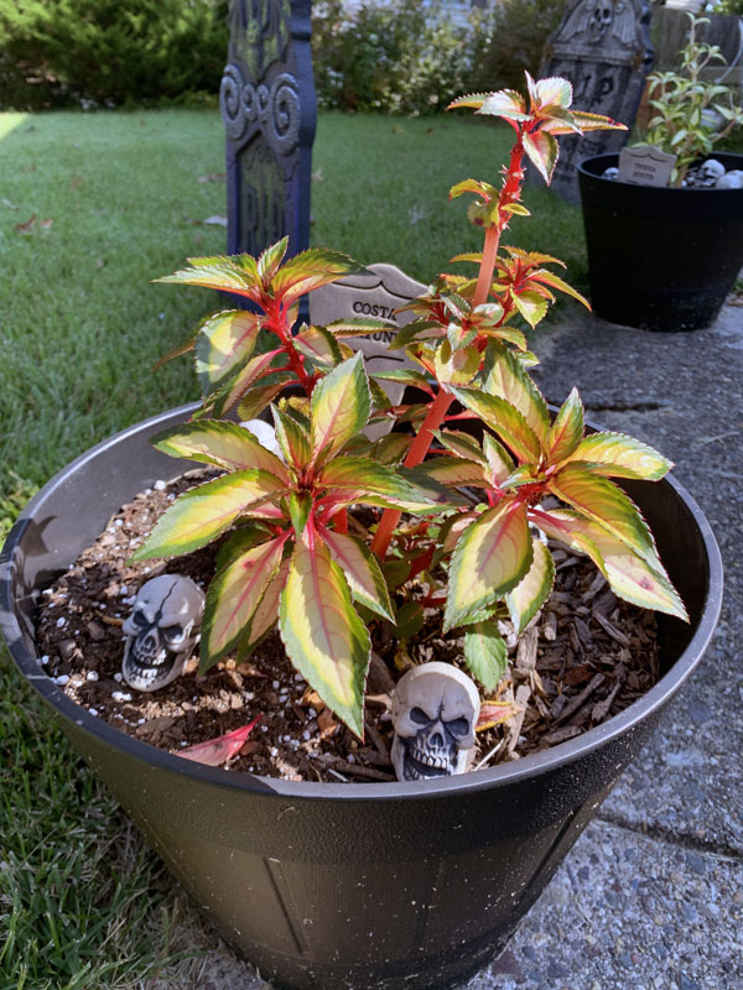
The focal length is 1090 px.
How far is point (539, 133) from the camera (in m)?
0.527
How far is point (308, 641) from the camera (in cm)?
46.9
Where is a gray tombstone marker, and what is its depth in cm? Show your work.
Position in the image: (375, 306)
Edges: (356, 275), (386, 428)
Size in pixels = sqrt((386 - 356)^2 + (428 - 275)^2) = 156 px
Physical size ≈ 10.5 cm
Distance = focal length * physical size / size in pixels = 1090 * 10.5 / 156 = 73.4 cm
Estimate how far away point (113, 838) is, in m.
0.703
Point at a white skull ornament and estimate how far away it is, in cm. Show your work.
Position in the image: (434, 722)
Edges: (424, 779), (443, 663)
Size in pixels = sqrt((443 - 424)^2 + (779 - 663)^2) = 118 px
Physical size ≈ 5.8 cm
Distance = focal length * physical size / size in pixels = 1090 * 5.8 / 118 = 53.6 cm
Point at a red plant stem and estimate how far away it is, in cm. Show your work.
Position in the image: (479, 298)
Edges: (379, 558), (520, 135)
Size in pixels = sqrt((520 - 379)^2 + (558 - 135)^2) = 446 px
Physical size ≈ 23.8 cm
Distance = focal length * physical size / size in pixels = 1090 * 23.8 / 446 = 58.2 cm
